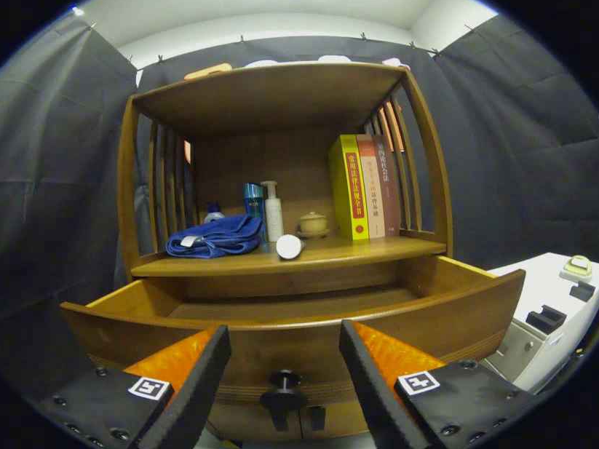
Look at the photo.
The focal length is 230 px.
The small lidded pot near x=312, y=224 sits 25.4 inches from the camera.
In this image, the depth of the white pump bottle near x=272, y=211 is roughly 26.6 inches.
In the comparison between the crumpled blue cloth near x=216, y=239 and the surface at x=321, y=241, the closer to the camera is the crumpled blue cloth near x=216, y=239.
